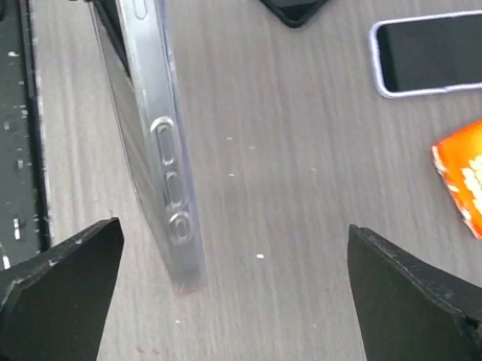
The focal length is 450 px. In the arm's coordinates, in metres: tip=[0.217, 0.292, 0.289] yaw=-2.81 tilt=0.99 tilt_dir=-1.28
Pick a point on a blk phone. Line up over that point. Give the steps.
Blk phone: at (458, 50)
Going straight down, the gripper lands at: (218, 230)
Gap right in the image: about 0.233 m
Gap up in the image: about 0.175 m
Image right, in the arm's axes = (cos(yaw), sin(yaw)) = (cos(-2.81), sin(-2.81)) = (-0.946, -0.326)
Image up, in the arm's axes = (-sin(yaw), cos(yaw)) = (0.326, -0.946)
Move = gap right * image right + gap up * image up = 0.233 * (-0.946, -0.326) + 0.175 * (0.326, -0.946) = (-0.163, -0.242) m
New position = tip + move = (0.217, 0.292) + (-0.163, -0.242) = (0.054, 0.050) m
Length of the move = sqrt((-0.163)^2 + (-0.242)^2) = 0.292 m
Lined up before the move (within 0.02 m)? 0.292 >= 0.02, so no
